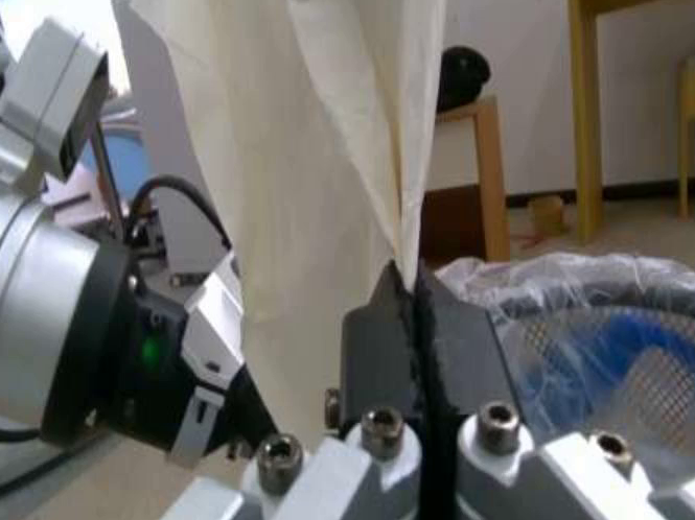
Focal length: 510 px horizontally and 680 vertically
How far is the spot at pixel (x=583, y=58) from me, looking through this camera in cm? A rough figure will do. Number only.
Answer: 167
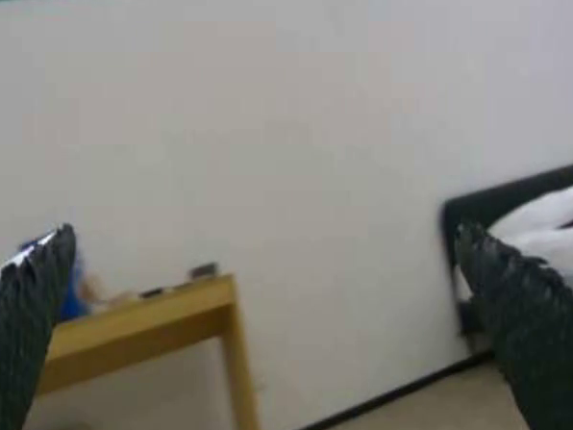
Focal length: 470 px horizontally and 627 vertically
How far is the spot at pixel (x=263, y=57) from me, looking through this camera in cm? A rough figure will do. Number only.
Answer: 293
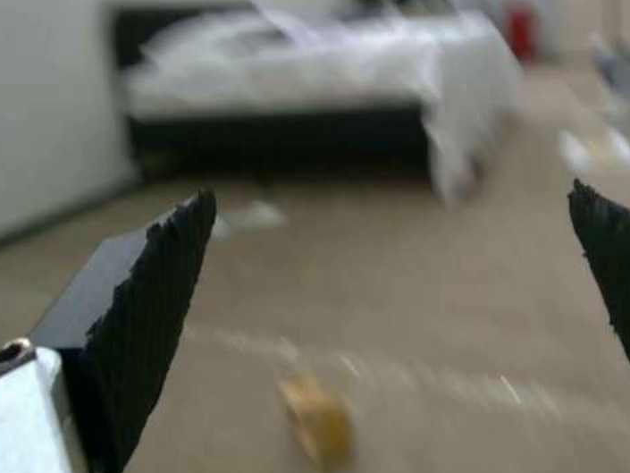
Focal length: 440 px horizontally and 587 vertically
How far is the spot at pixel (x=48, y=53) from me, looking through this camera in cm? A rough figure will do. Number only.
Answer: 238
